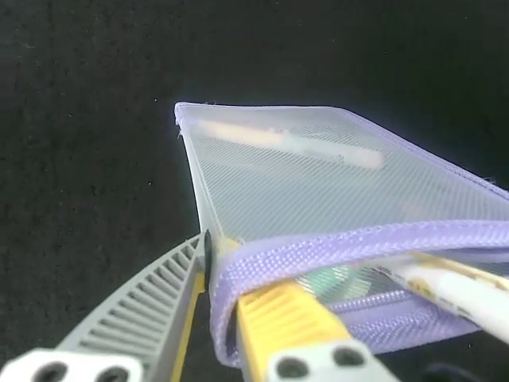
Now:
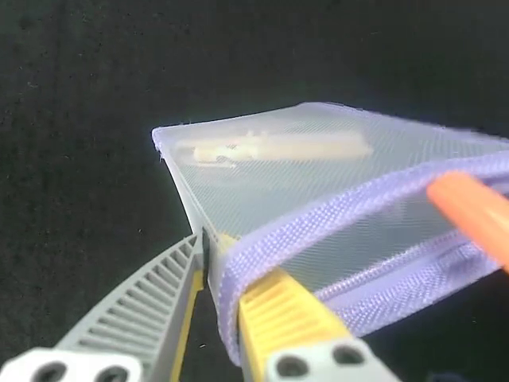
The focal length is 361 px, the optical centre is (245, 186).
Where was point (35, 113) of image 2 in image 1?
[35, 74]
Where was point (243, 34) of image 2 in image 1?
out of view
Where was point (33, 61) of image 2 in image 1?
[28, 23]
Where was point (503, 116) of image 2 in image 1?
out of view
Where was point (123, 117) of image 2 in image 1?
[121, 71]
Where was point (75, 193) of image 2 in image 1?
[82, 151]
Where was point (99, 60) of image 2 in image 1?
[92, 15]
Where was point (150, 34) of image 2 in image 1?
out of view
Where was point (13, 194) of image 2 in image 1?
[22, 156]
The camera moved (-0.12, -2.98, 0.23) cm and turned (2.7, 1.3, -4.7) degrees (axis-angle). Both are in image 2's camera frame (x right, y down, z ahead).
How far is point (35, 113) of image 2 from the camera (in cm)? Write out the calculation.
In image 1: (35, 74)
Lens distortion: small
Without the rotation = (35, 74) rotated by (-2.7, -1.3, 4.7) degrees = (36, 74)
Shift in y = 74 - 113 = -39 px
Pixels from centre = 74 - 186 = -112 px
Depth = (focal length × move down - pixels from centre × move ahead) / shift = (361 × (-2.98) - (-112) × 0.23) / (-39) = (-1075.78 - (-25.76)) / (-39) = -1050.02 / (-39) = 26.9 cm
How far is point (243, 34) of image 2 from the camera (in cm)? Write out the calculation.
In image 1: out of view, so can't triangulate
Depth ≈ 29.4 cm
